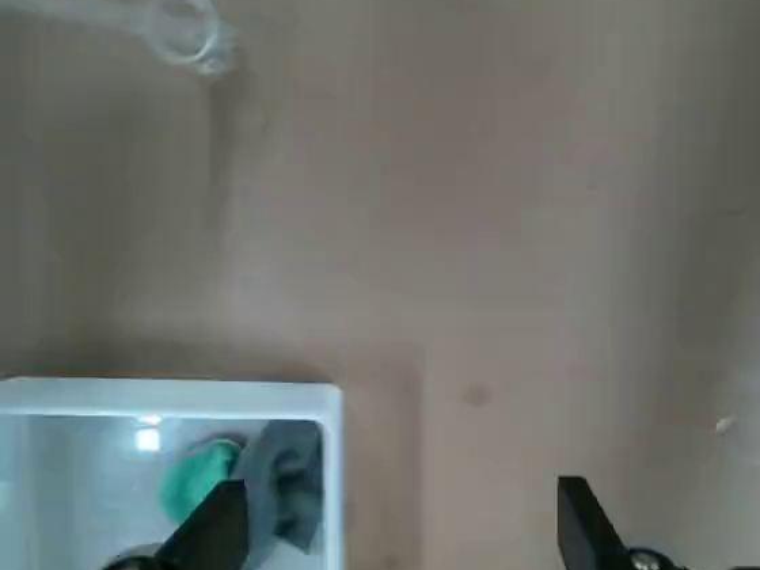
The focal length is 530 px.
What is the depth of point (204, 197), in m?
0.445
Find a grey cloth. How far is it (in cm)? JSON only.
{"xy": [278, 464], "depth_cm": 45.7}
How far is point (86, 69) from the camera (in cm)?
42.3
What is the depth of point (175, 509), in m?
0.469
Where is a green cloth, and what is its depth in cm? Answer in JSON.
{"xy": [192, 478], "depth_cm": 47.1}
